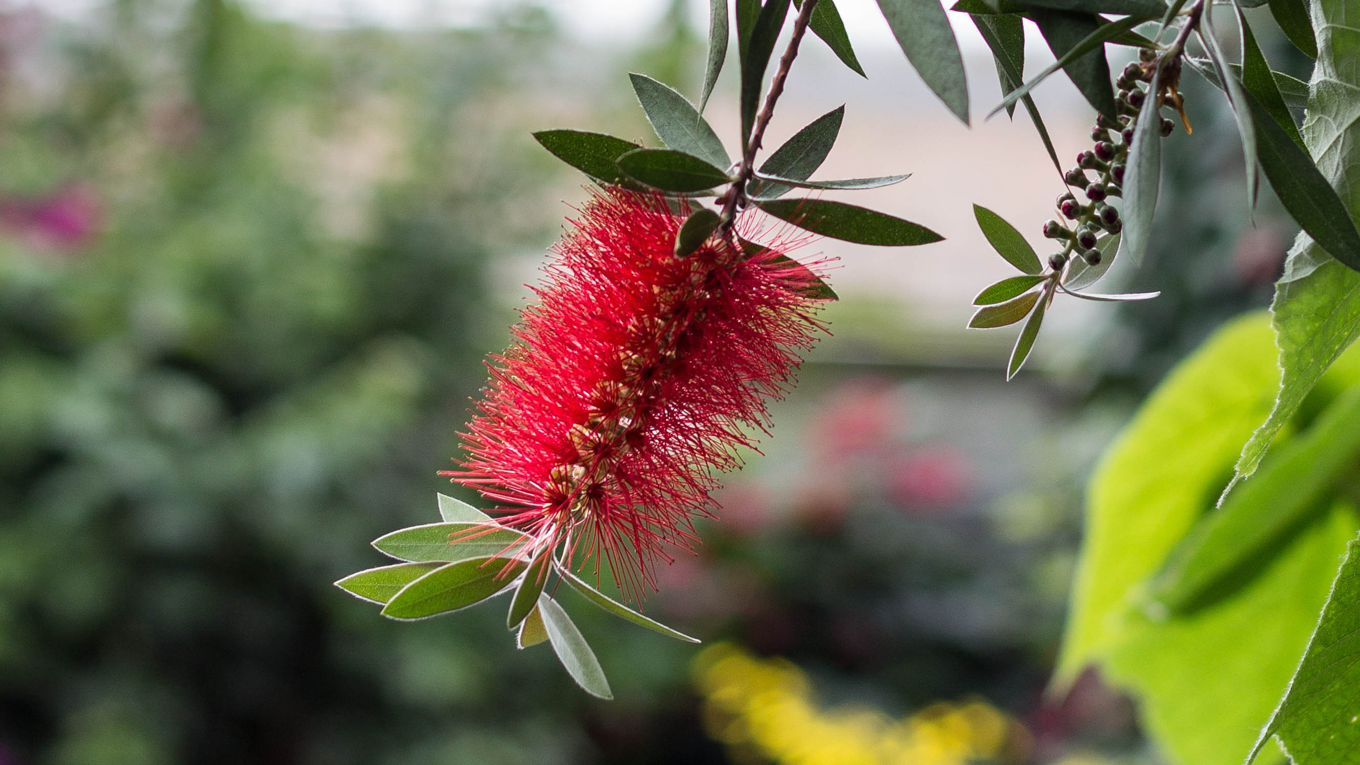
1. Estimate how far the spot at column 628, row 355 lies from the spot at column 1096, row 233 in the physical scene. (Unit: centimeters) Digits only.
10.5
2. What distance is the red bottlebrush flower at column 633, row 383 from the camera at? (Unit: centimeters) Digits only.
58.0
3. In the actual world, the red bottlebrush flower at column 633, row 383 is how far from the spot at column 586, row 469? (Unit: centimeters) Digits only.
2.1
